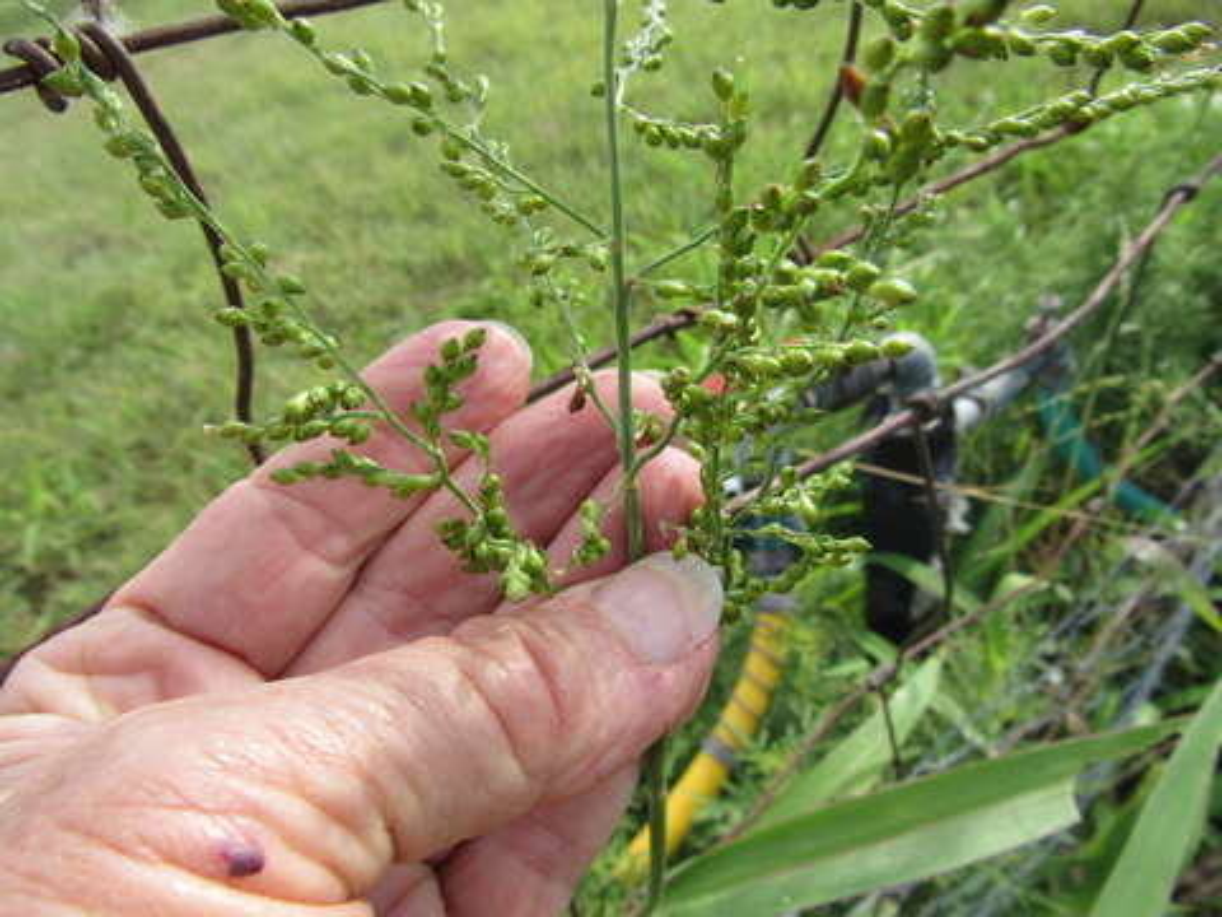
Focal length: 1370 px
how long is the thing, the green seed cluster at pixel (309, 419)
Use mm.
Estimated 21 mm.

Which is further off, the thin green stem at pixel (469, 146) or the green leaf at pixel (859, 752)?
Farther: the green leaf

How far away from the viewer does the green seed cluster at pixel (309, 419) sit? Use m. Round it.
The green seed cluster at pixel (309, 419) sits about 0.17 m away.

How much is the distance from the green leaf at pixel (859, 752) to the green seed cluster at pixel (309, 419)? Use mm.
roughly 156 mm

